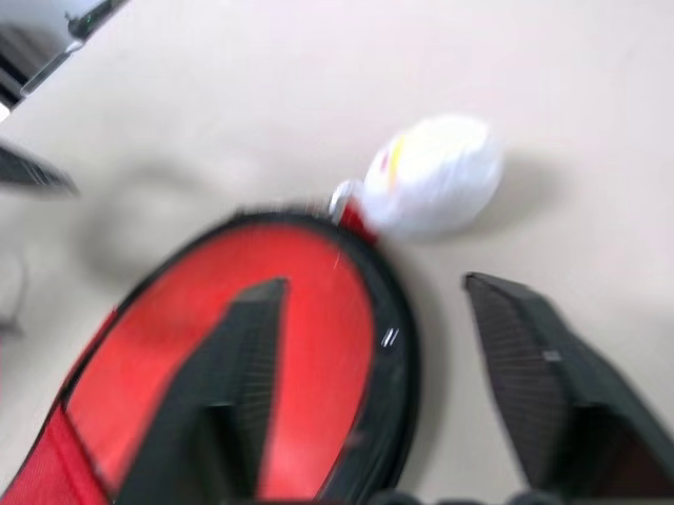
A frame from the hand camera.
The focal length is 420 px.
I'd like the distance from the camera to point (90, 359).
0.23 m
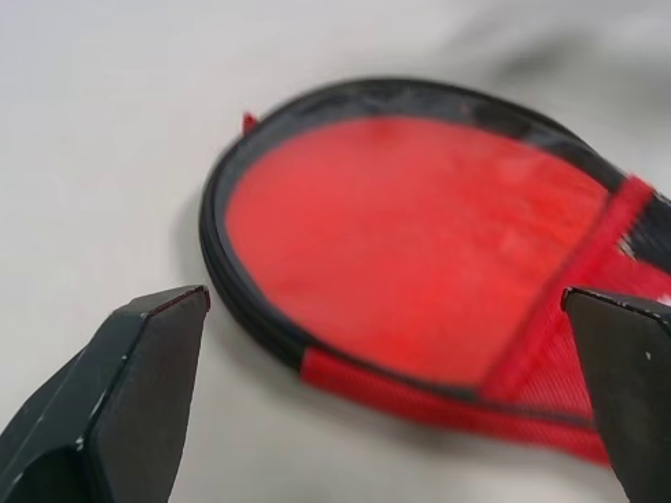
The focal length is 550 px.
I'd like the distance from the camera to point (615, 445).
0.08 m
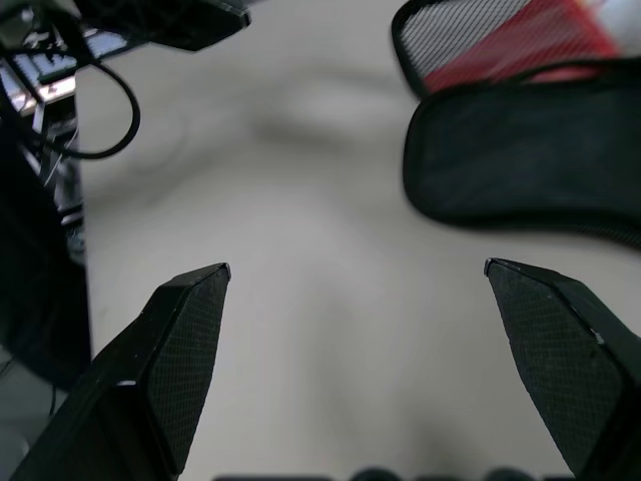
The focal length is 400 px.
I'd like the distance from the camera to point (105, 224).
0.25 m
